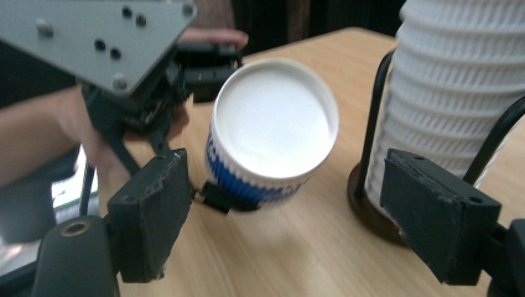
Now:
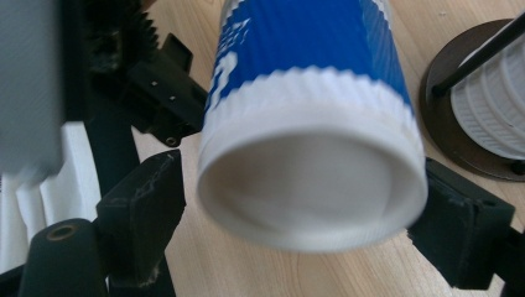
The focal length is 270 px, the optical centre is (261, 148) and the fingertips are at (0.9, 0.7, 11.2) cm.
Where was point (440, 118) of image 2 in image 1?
[366, 211]
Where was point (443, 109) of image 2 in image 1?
[367, 205]
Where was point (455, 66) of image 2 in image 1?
[358, 175]
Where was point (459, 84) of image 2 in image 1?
[367, 185]
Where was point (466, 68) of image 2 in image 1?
[362, 172]
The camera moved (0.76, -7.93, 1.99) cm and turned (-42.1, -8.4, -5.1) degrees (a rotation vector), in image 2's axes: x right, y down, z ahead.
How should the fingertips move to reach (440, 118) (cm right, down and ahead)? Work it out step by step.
In image 1: (366, 211)
Lens distortion: small
Corrected for the turn = (366, 211) rotated by (42.1, 8.4, 5.1) degrees = (433, 9)
Disparity in y = 9 - 118 = -109 px
Pixels from centre = 9 - 148 = -139 px
Depth = (focal length × move down - pixels from centre × move ahead) / disparity = (270 × (-7.93) - (-139) × 1.99) / (-109) = (-2141.1 - (-276.61)) / (-109) = -1864.49 / (-109) = 17.1 cm
Right of the camera = (x - centre x) × depth / focal length = (440 - 261) × 17.1 / 270 = 11.3 cm
Down from the camera = (y - centre y) × depth / focal length = (118 - 148) × 17.1 / 270 = -1.9 cm
From the fingertips = (right, down, depth) - fingertips = (11.3, -1.9, 17.1) - (0.9, 0.7, 11.2) = (10.4, -2.6, 5.9) cm
Between the fingers? no
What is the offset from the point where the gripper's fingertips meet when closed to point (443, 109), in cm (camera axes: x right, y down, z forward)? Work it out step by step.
In image 1: (367, 205)
Lens distortion: small
Corrected for the turn = (367, 205) rotated by (42.1, 8.4, 5.1) degrees = (437, 1)
Disparity in y = 1 - 109 = -108 px
Pixels from centre = 1 - 148 = -147 px
Depth = (focal length × move down - pixels from centre × move ahead) / disparity = (270 × (-7.93) - (-147) × 1.99) / (-108) = (-2141.1 - (-292.53)) / (-108) = -1848.57 / (-108) = 17.1 cm
Right of the camera = (x - centre x) × depth / focal length = (443 - 261) × 17.1 / 270 = 11.5 cm
Down from the camera = (y - centre y) × depth / focal length = (109 - 148) × 17.1 / 270 = -2.5 cm
From the fingertips = (right, down, depth) - fingertips = (11.5, -2.5, 17.1) - (0.9, 0.7, 11.2) = (10.6, -3.2, 5.9) cm
Between the fingers? no
